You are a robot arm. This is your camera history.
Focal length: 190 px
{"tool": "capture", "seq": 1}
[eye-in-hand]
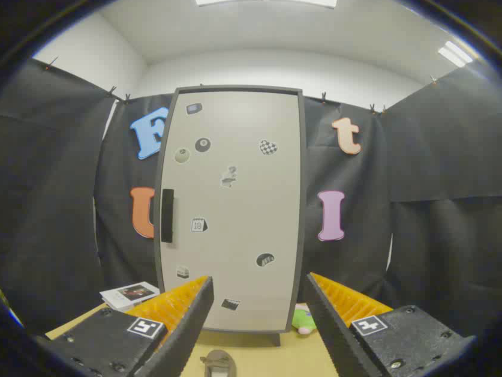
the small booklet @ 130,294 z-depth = 54 centimetres
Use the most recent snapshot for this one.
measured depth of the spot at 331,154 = 108 centimetres
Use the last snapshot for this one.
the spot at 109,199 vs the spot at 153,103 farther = The spot at 153,103
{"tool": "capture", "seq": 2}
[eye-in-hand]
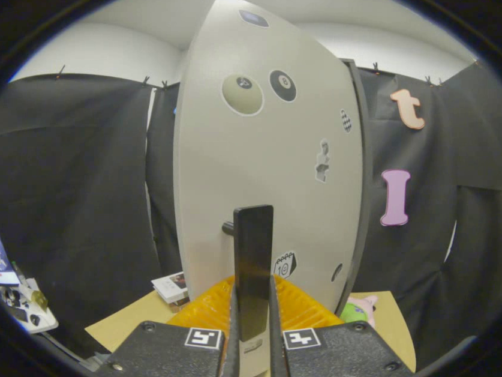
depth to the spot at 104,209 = 82 centimetres
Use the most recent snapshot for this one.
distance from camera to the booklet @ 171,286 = 65 centimetres
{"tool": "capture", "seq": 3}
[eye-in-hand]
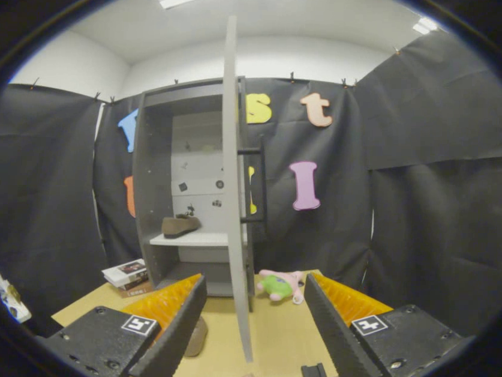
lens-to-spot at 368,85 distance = 89 centimetres
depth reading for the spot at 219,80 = 60 centimetres
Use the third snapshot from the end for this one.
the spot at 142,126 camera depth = 106 centimetres
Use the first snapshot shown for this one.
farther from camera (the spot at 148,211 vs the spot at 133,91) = The spot at 133,91
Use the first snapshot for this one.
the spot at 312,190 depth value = 104 centimetres
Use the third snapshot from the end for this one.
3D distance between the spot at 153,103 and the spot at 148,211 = 85 centimetres
